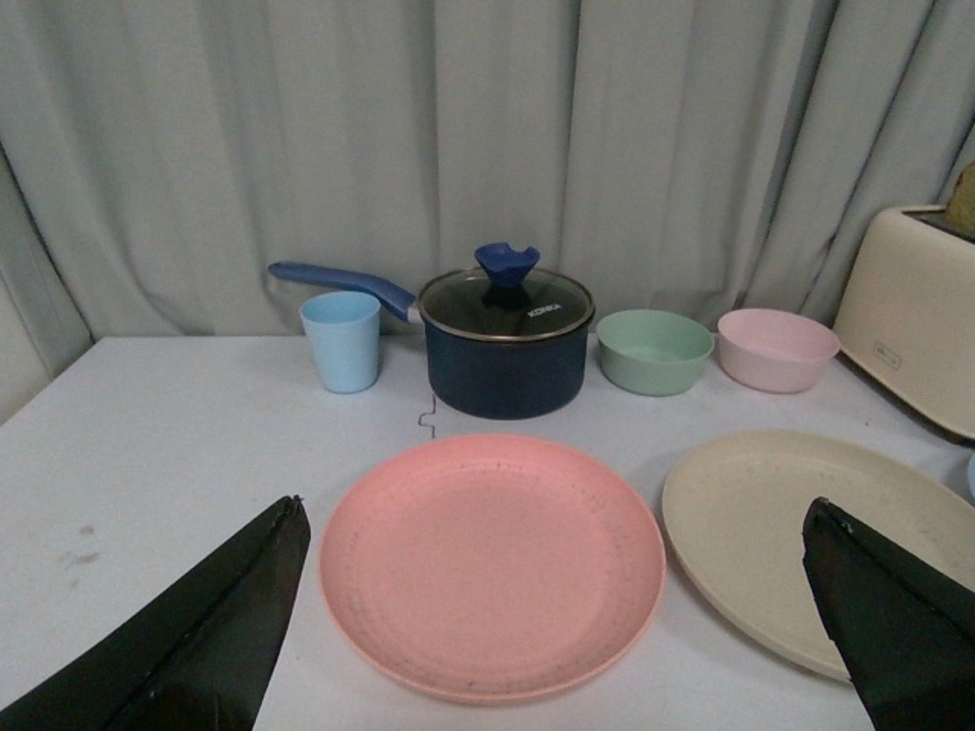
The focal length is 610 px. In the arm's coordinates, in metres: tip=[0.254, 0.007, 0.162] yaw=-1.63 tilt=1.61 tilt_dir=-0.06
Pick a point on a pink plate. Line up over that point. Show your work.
Pink plate: pixel (491, 561)
Spot straight below the gripper: below the picture
Gap right in the picture: about 0.000 m
Gap up in the picture: about 0.234 m
Picture right, in the arm's axes = (cos(yaw), sin(yaw)) = (cos(-1.63), sin(-1.63)) = (-0.059, -0.998)
Picture up, in the arm's axes = (-sin(yaw), cos(yaw)) = (0.998, -0.059)
Move = gap right * picture right + gap up * picture up = 0.000 * (-0.059, -0.998) + 0.234 * (0.998, -0.059) = (0.234, -0.014) m
New position = tip + move = (0.254, 0.007) + (0.234, -0.014) = (0.488, -0.007) m
Length of the move = sqrt(0.234^2 + (-0.014)^2) = 0.234 m
Already lined up (within 0.02 m)? 0.234 >= 0.02, so no
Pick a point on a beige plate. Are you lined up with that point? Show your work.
Beige plate: pixel (756, 526)
Spot straight below the gripper: below the picture
Gap right in the picture: about 0.195 m
Gap up in the picture: about 0.260 m
Picture right, in the arm's axes = (cos(yaw), sin(yaw)) = (cos(-1.63), sin(-1.63)) = (-0.059, -0.998)
Picture up, in the arm's axes = (-sin(yaw), cos(yaw)) = (0.998, -0.059)
Move = gap right * picture right + gap up * picture up = 0.195 * (-0.059, -0.998) + 0.260 * (0.998, -0.059) = (0.248, -0.210) m
New position = tip + move = (0.254, 0.007) + (0.248, -0.210) = (0.502, -0.203) m
Length of the move = sqrt(0.248^2 + (-0.210)^2) = 0.325 m
Lined up (within 0.02 m)? 0.325 >= 0.02, so no
